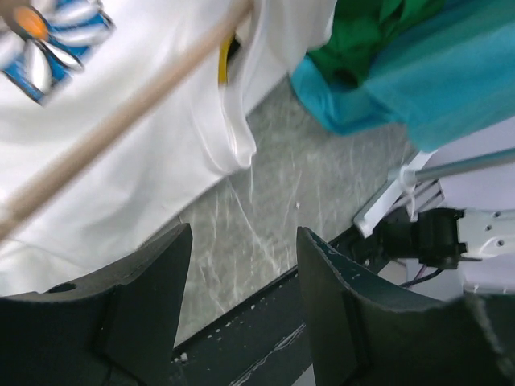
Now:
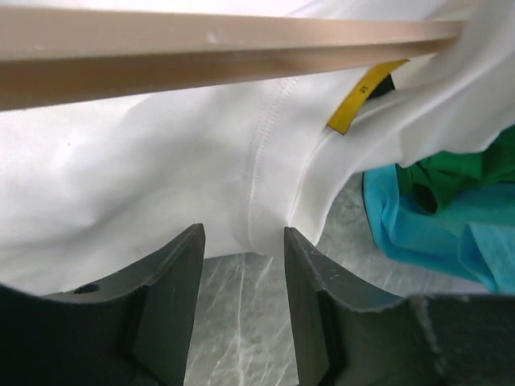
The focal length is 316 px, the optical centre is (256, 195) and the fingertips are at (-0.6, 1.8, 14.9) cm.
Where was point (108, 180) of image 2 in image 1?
[126, 174]
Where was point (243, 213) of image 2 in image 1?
[205, 154]
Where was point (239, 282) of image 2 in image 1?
[237, 203]
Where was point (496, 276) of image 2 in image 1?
[394, 109]
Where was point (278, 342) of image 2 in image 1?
[286, 230]
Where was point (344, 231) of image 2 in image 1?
[297, 133]
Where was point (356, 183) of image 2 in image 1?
[289, 94]
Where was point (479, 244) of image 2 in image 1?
[375, 96]
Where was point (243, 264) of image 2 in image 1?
[233, 190]
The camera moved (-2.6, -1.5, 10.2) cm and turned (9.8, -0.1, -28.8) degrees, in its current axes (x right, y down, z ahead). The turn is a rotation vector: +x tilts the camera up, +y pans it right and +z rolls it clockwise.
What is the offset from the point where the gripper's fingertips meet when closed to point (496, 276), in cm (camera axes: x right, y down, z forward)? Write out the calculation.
In image 1: (394, 109)
Lens distortion: small
With the camera's turn undone = (394, 109) rotated by (-9.8, 0.1, 28.8) degrees = (404, 238)
Disparity in x = 404 - 496 = -92 px
Pixels from centre = 404 - 256 = 148 px
Depth = (focal length * move right - pixels from centre * move ahead) / disparity = (316 * (-2.6) - 148 * 10.2) / (-92) = (-821.6 - 1509.6) / (-92) = -2331.2 / (-92) = 25.3 cm
Right of the camera ~ 19.5 cm
Down from the camera ~ 6.6 cm
Offset = (right, down, depth) - fingertips = (19.5, 6.6, 25.3) - (-0.6, 1.8, 14.9) = (20.1, 4.8, 10.4) cm
Between the fingers? no
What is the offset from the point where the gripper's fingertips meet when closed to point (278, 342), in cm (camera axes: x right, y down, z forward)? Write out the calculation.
In image 1: (286, 230)
Lens distortion: small
With the camera's turn undone = (286, 230) rotated by (-9.8, 0.1, 28.8) degrees = (253, 295)
Disparity in y = 295 - 342 = -47 px
Pixels from centre = 295 - 195 = 100 px
Depth = (focal length * move down - pixels from centre * move ahead) / disparity = (316 * (-1.5) - 100 * 10.2) / (-47) = (-474 - 1020) / (-47) = -1494 / (-47) = 31.8 cm
Right of the camera ~ 2.2 cm
Down from the camera ~ 14.9 cm
Offset = (right, down, depth) - fingertips = (2.2, 14.9, 31.8) - (-0.6, 1.8, 14.9) = (2.8, 13.1, 16.9) cm
Between the fingers? no
